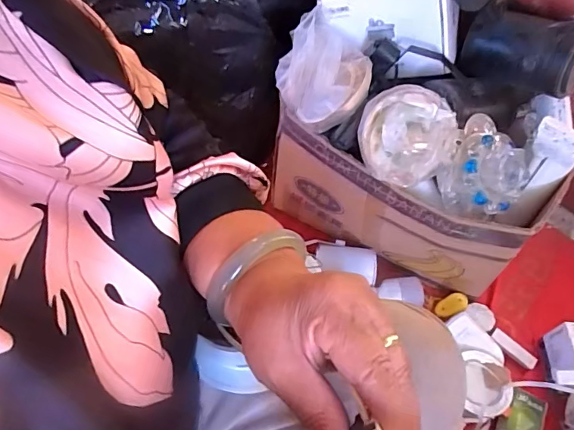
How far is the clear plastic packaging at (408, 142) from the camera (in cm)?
65.7
